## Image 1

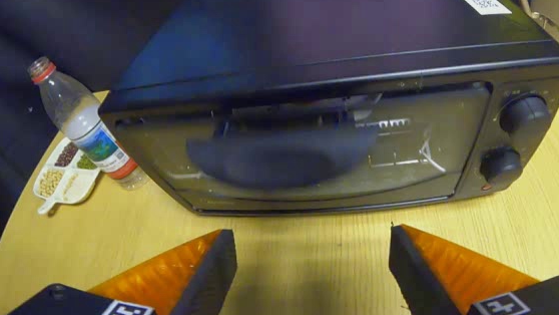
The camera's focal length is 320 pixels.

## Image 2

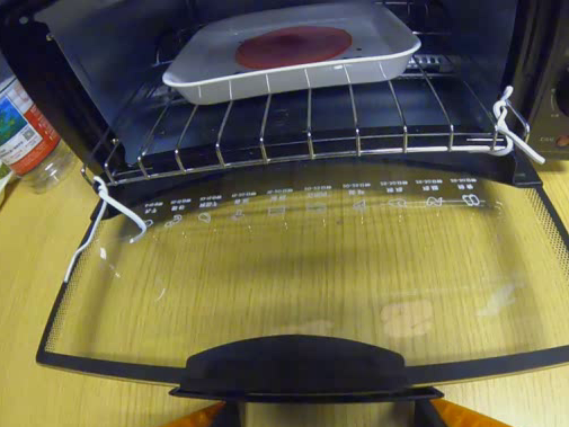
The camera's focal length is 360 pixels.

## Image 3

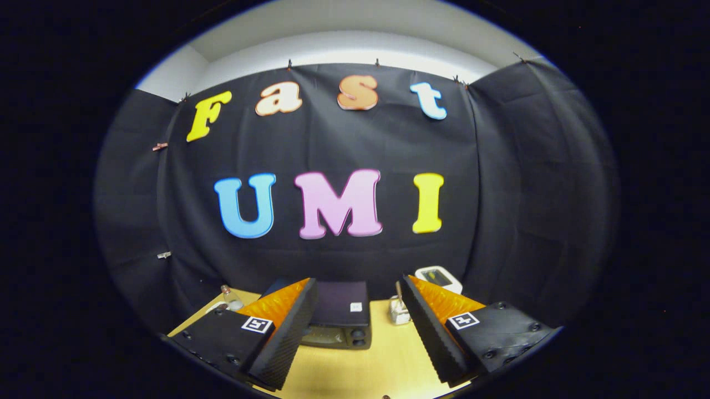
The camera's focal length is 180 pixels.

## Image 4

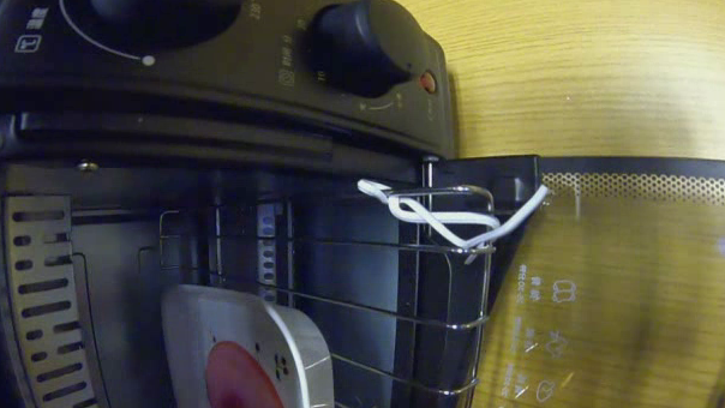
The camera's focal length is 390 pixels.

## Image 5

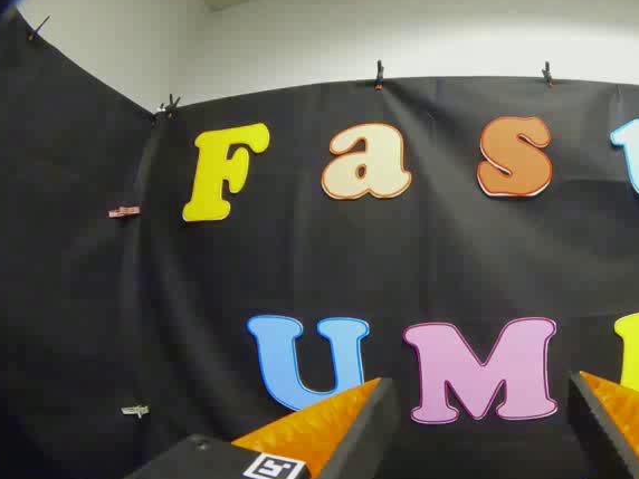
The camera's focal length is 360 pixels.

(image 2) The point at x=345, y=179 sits 218 millimetres from the camera.
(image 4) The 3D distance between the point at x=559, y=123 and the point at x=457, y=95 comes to 52 millimetres.
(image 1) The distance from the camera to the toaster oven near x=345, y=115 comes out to 181 millimetres.
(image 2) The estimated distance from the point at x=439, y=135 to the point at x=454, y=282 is 92 millimetres.
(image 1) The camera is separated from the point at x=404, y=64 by 157 millimetres.
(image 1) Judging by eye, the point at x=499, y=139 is 192 millimetres from the camera.
